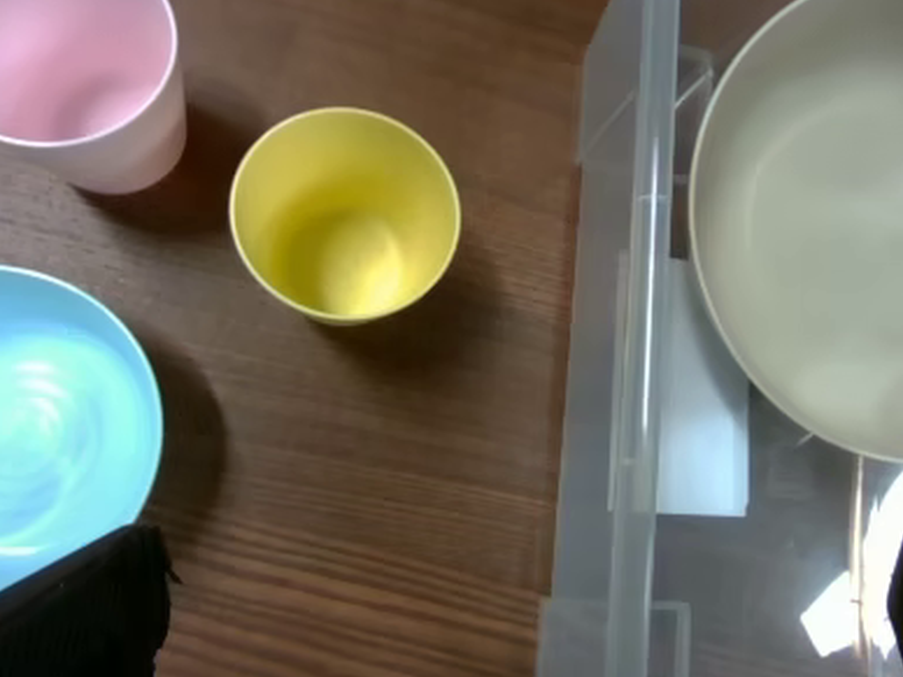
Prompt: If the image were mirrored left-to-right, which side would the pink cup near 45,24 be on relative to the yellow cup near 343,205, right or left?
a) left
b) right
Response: b

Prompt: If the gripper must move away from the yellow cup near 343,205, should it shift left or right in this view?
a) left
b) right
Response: b

